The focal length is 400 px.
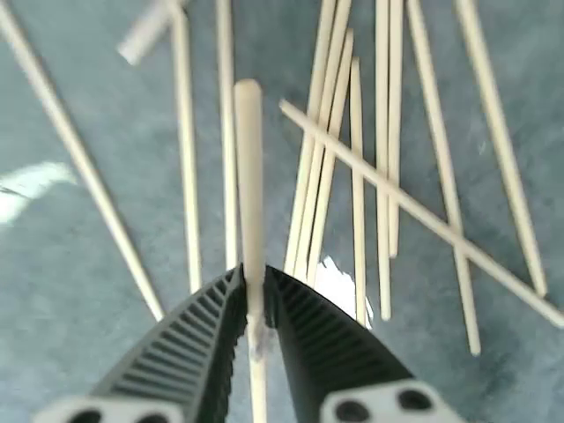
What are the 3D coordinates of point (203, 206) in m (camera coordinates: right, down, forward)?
(-0.038, -0.001, 0.214)

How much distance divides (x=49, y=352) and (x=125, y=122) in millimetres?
166

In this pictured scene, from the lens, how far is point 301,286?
0.119 metres

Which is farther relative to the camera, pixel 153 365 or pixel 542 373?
pixel 542 373

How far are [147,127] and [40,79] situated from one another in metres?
0.052

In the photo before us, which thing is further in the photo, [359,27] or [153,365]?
[359,27]

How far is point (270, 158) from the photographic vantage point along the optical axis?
0.660ft

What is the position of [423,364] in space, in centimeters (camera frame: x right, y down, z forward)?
(9.3, 9.8, 25.2)

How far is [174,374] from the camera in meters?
0.084

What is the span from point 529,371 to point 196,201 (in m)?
0.234

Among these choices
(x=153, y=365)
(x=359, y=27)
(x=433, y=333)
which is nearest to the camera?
(x=153, y=365)

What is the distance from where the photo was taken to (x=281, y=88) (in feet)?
0.614

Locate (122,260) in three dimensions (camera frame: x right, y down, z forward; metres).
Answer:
(-0.087, 0.030, 0.231)

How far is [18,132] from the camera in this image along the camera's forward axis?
199 mm

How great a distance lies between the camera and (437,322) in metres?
0.241

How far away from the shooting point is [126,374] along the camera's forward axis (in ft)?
0.277

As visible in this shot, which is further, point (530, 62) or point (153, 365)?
point (530, 62)

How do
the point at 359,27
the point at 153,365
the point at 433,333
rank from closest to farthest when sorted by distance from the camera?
the point at 153,365 < the point at 359,27 < the point at 433,333

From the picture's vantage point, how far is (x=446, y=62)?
18.2cm

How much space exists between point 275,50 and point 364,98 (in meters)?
0.047

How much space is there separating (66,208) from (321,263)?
14.2cm

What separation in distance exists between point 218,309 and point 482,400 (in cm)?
24.1

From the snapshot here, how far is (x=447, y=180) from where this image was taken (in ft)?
0.671
